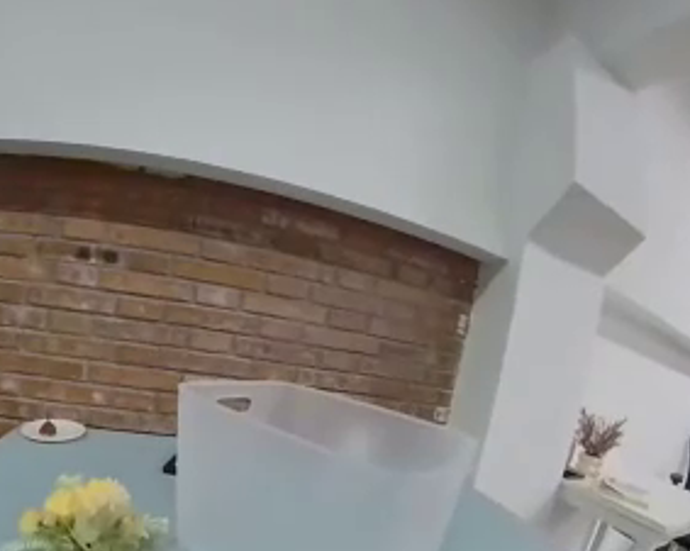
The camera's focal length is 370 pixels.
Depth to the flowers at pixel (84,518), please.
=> Around 0.294 m
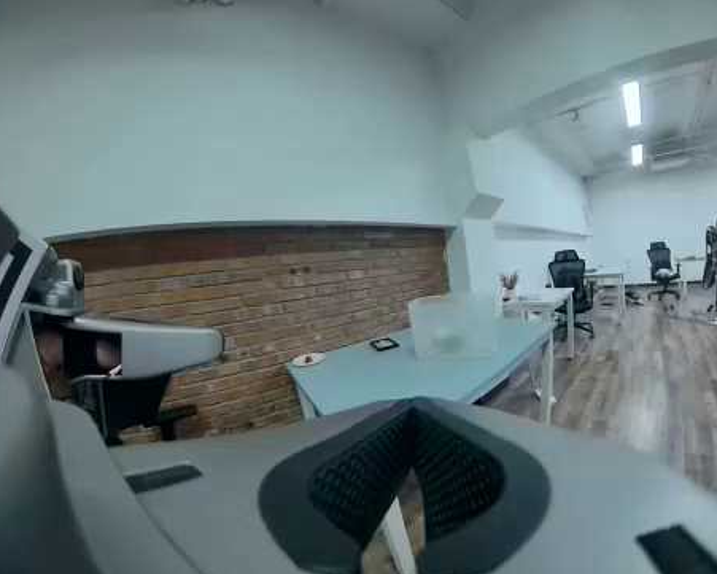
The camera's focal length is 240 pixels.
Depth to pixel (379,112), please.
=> Around 1.276 m
